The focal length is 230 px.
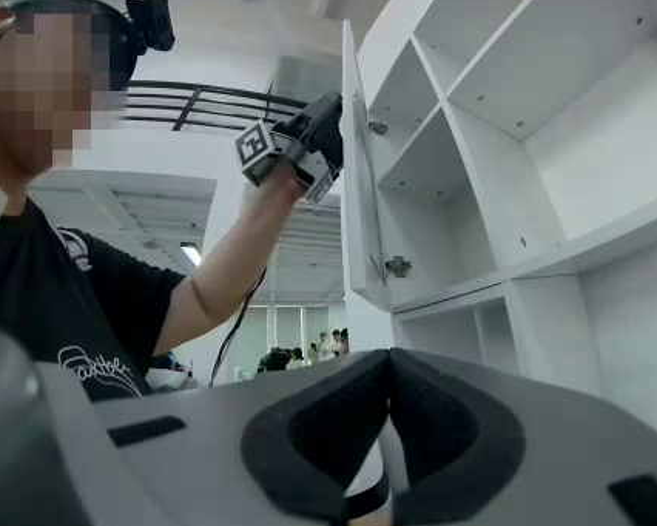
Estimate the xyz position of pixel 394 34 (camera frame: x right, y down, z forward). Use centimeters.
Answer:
(31.5, -140.1, 100.6)

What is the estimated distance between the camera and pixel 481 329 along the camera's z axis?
18.32 inches

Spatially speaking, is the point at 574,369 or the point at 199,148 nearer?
the point at 574,369

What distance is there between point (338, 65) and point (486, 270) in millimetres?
3734

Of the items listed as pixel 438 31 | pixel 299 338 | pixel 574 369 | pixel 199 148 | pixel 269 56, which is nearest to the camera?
pixel 574 369

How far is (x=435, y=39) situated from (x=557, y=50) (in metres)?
0.340

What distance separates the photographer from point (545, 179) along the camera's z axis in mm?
308

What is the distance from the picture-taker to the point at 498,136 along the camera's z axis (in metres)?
0.313

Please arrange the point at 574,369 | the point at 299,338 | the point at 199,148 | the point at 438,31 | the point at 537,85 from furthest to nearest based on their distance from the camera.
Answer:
1. the point at 299,338
2. the point at 199,148
3. the point at 438,31
4. the point at 537,85
5. the point at 574,369

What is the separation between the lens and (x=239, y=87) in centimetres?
242.2

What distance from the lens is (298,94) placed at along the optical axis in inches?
128.05

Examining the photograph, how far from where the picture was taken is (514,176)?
28.1 centimetres

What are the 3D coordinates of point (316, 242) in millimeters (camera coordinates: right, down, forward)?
(-164, -274, 3264)

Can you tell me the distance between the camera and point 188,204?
2.507m

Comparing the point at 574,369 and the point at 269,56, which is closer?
the point at 574,369

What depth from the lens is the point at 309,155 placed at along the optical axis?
0.335 meters

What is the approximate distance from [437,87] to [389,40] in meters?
1.331

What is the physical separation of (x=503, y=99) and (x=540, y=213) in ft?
0.708

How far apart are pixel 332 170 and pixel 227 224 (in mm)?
1417

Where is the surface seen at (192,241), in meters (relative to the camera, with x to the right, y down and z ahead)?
(-1.867, -0.258, 3.110)

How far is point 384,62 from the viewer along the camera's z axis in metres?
1.107

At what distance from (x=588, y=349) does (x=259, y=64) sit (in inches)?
159.72

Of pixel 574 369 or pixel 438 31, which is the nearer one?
pixel 574 369
